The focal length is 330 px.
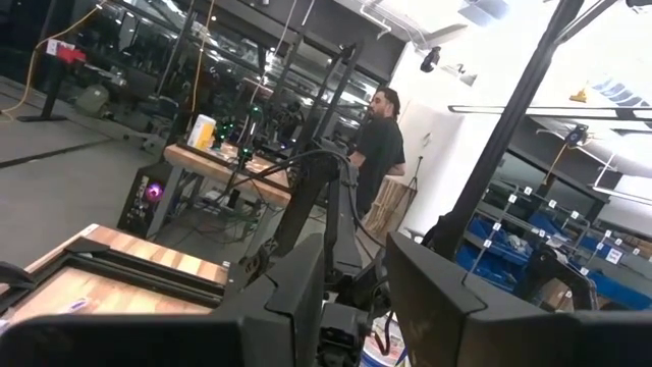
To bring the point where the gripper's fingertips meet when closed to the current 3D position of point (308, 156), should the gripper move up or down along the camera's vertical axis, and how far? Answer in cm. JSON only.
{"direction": "up", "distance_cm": 7.8}

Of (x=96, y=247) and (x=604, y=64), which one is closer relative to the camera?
(x=96, y=247)

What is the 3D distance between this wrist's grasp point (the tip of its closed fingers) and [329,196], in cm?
47.8

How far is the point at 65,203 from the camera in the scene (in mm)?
2424

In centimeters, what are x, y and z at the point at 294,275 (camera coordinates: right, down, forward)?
(-0.7, 2.0, 7.3)

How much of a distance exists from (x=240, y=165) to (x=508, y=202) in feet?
13.80

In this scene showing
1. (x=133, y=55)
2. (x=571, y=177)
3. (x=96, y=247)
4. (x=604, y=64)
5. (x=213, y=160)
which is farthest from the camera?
(x=571, y=177)

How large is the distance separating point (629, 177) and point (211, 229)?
568.3cm

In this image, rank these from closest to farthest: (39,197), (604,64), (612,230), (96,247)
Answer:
(96,247) → (39,197) → (604,64) → (612,230)

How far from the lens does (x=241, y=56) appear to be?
4469mm

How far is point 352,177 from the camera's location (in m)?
0.61

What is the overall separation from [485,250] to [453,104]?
2.14m

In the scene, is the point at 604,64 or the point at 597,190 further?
the point at 597,190

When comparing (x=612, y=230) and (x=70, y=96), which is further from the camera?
(x=612, y=230)

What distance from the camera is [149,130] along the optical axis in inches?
178.28

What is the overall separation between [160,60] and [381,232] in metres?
4.11

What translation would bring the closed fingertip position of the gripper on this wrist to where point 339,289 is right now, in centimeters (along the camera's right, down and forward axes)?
(0.7, 13.3, 38.0)

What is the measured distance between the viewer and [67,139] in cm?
358.7

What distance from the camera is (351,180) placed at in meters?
0.61

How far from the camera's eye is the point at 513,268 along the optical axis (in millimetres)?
4753

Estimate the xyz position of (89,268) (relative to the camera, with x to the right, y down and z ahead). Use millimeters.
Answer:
(-463, 159, 633)

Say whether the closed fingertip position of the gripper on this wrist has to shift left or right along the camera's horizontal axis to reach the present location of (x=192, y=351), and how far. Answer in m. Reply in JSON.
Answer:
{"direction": "left", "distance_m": 0.025}

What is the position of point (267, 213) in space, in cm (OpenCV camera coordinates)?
(-35.9, 15.9, 195.5)

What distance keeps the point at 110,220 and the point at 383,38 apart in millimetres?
4188

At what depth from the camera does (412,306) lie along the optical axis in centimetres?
8.3

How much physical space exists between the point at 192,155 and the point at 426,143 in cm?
389.8

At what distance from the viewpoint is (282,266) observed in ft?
0.26
